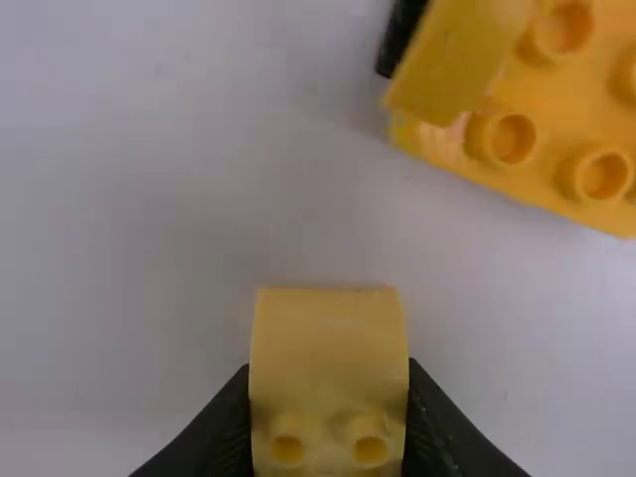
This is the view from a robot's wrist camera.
Does the small yellow block near (328, 348) or pixel (527, 392) sit farther from the camera?

Pixel (527, 392)

Which one is more distant from the lens: the studded car near (557, 130) or pixel (78, 461)?

Pixel (78, 461)

I'm wondering how far pixel (527, 392) is from the small yellow block near (328, 348). Give it in millimeters.

Roughly 61 mm

What's the distance from my viewpoint to pixel (551, 356)? Give it in millimeters.

Roughly 98 mm

Camera distance of pixel (281, 79)? Give it in millimeters.

Roughly 78 mm

Need depth of pixel (252, 183) from the camera. Give it in millimeters.

Roughly 84 mm

What's the 3D distance the studded car near (557, 130) to pixel (247, 51)? Give it in millimeters.

Roughly 58 mm

Distance from pixel (11, 332) to pixel (281, 79)? Give it in millimeters.

Roughly 90 mm

